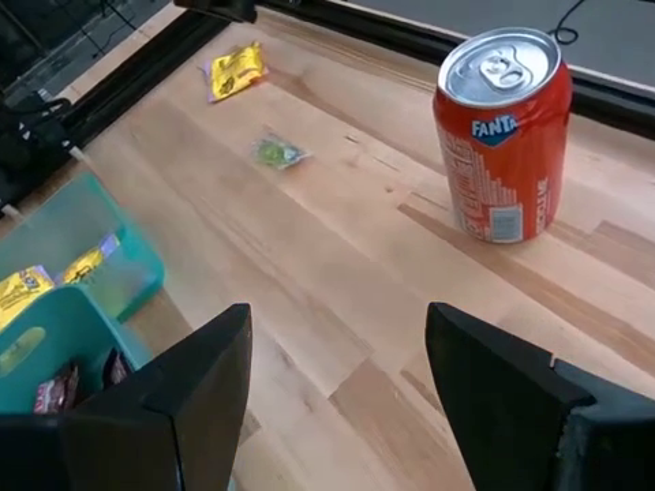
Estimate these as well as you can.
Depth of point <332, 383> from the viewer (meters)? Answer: 0.290 m
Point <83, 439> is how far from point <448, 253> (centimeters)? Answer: 29.5 cm
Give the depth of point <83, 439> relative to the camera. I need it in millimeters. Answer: 38 mm
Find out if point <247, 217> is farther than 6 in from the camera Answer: yes
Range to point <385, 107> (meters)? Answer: 0.411 m
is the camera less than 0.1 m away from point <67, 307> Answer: no
